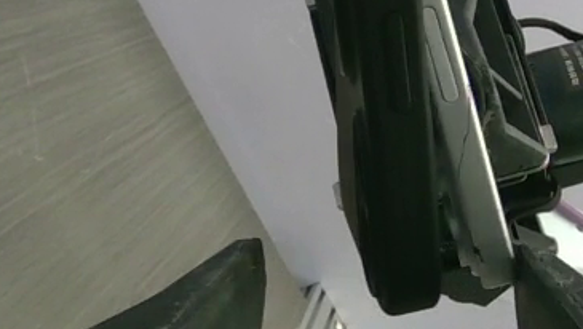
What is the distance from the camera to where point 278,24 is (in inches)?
32.59

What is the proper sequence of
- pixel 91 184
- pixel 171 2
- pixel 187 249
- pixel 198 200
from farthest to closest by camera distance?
pixel 171 2
pixel 198 200
pixel 187 249
pixel 91 184

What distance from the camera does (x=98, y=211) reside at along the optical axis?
62.7 centimetres

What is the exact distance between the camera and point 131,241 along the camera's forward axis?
651 millimetres

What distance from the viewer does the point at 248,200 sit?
2.877 ft

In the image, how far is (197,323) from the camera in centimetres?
10.2

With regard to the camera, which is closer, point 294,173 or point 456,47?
point 456,47

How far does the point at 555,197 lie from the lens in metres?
0.368

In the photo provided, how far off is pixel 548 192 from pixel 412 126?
0.248 m

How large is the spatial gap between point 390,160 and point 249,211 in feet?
2.453

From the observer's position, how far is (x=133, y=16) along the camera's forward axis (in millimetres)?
814

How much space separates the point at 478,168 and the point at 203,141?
0.719 metres

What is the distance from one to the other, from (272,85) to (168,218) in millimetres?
227

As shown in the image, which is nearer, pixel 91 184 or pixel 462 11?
pixel 462 11

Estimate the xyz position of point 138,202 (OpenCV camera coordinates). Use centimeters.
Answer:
(-14.2, 3.6, 68.3)

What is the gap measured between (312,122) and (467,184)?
0.725 meters

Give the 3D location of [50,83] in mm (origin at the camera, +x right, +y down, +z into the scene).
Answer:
(-207, -70, 641)

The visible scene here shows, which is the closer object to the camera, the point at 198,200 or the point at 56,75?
the point at 56,75

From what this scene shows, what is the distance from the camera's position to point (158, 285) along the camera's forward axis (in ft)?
2.159

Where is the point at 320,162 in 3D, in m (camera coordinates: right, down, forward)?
(0.039, -0.003, 0.872)

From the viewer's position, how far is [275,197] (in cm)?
90.1

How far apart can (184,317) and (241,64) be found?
767 mm

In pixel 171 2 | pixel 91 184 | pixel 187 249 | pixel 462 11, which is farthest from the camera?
pixel 171 2
